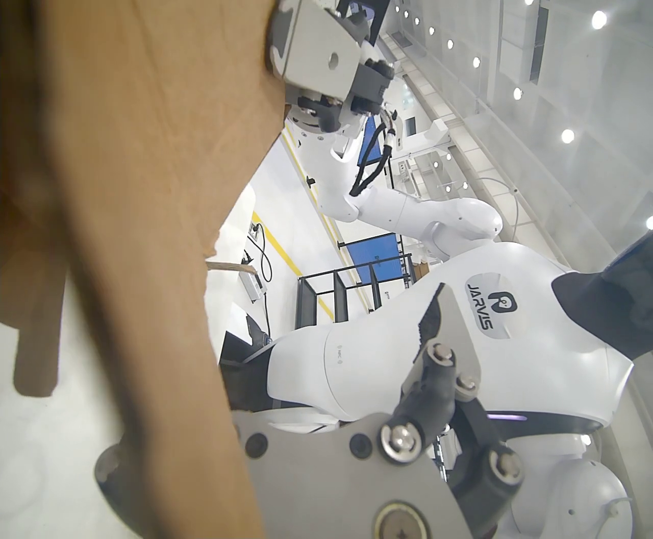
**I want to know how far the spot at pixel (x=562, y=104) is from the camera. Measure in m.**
3.116 meters

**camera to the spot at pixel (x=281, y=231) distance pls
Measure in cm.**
229.1 centimeters

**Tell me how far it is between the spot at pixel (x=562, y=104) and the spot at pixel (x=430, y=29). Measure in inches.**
142.4 inches

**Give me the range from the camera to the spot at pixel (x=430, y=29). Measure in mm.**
4952 millimeters

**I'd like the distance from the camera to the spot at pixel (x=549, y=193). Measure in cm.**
369.1 centimeters

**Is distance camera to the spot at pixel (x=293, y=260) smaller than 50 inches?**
no

